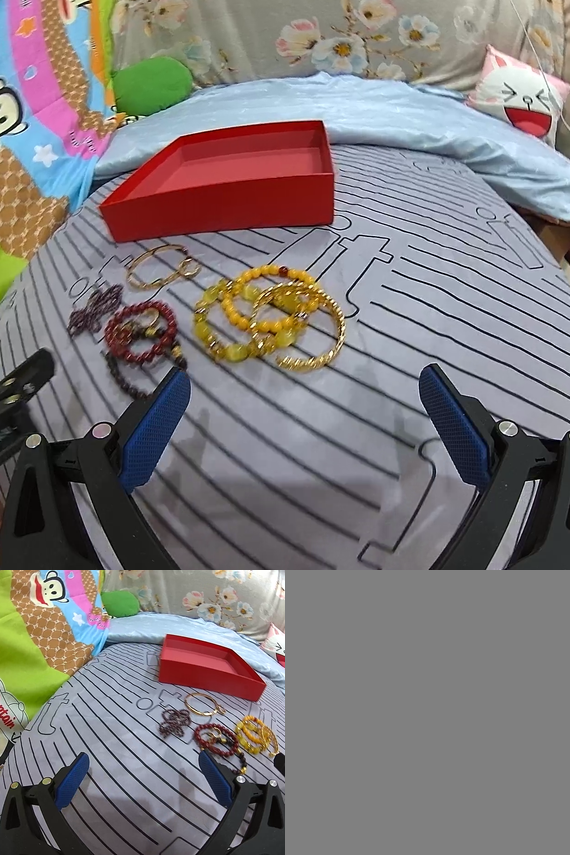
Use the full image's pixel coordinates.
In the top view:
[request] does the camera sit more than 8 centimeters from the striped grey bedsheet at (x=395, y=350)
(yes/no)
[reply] Yes.
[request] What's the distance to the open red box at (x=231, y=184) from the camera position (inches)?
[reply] About 8.9 inches.
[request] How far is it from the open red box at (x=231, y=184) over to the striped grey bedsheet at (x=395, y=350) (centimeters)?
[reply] About 18.1 centimeters.
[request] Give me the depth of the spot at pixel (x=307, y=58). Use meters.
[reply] About 0.878 meters.
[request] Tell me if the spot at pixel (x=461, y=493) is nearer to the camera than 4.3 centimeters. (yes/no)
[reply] No.
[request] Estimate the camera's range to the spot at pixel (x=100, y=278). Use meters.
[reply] About 0.238 meters.
